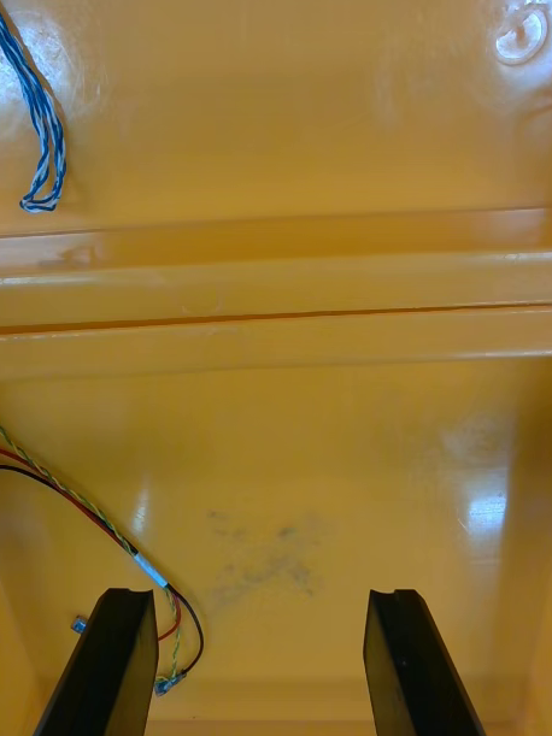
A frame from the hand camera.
Input: How far does the surface at (113, 28) lie from the point of view of this shot in cm?
Output: Roughly 15.7 cm from the viewpoint.
Input: Distance of the surface at (172, 529) from the lens in cm?
Output: The camera is 24.0 cm from the surface at (172, 529).
Input: Need depth of the surface at (427, 377) from the camera. Answer in cm.
Output: I'd say 20.7 cm.
Input: In the actual world, the surface at (387, 401) is how far from the surface at (212, 335) in cm?
Output: I'd say 10.6 cm.
